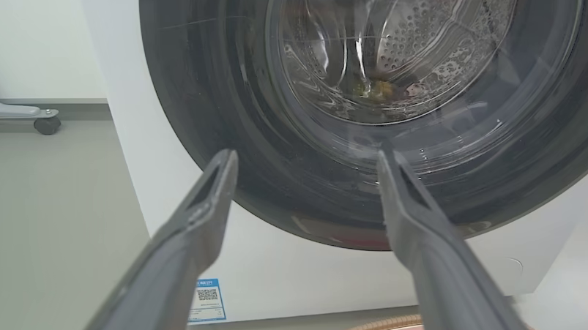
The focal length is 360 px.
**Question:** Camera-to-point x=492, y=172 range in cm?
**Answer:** 40.3 centimetres.

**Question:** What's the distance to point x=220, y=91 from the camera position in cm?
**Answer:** 33.6 centimetres.

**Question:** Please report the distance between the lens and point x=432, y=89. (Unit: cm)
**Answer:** 40.7 centimetres.

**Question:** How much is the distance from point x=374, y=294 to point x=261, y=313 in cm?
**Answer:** 18.2 centimetres.

